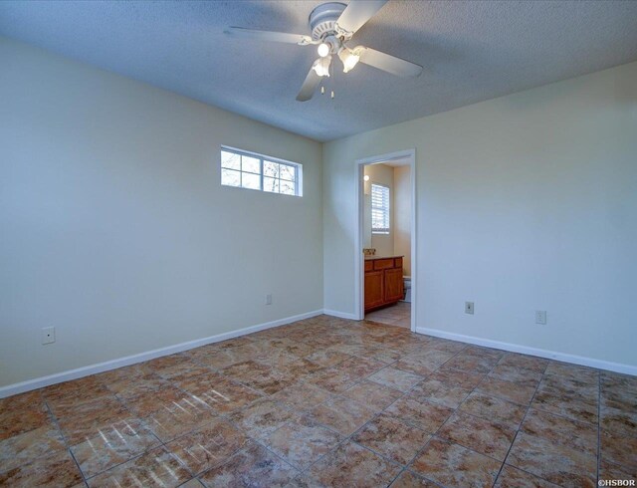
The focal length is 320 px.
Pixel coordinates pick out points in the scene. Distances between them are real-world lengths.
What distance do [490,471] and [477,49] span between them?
2.72 metres

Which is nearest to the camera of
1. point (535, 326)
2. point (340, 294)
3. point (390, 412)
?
point (390, 412)

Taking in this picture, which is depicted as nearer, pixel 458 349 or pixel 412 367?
pixel 412 367

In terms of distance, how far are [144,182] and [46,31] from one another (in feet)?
3.95

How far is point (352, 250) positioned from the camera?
177 inches

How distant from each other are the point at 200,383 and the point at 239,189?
2.13 meters

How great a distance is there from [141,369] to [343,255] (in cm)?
280

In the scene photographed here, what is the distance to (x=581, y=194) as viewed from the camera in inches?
111

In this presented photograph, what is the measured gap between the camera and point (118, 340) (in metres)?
2.78

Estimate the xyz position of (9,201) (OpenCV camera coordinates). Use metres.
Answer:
(-2.22, -0.30, 2.28)

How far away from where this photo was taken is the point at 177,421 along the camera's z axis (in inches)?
76.7

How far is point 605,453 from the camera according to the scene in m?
1.63

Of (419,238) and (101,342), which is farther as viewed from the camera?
(419,238)

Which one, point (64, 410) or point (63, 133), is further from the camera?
point (63, 133)

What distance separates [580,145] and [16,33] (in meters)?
4.51

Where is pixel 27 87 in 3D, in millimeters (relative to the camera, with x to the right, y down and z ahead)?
(-2152, -1159, 2348)

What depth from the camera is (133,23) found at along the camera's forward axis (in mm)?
2105

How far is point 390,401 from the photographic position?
7.16 feet

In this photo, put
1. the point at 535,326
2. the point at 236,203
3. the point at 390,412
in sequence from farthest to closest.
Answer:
the point at 236,203 > the point at 535,326 > the point at 390,412

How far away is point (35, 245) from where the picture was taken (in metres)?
2.38

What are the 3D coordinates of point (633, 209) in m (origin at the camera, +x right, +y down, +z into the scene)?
(2.57, -0.28, 2.59)

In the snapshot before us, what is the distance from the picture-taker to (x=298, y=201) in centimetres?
443

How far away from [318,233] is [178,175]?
218 cm
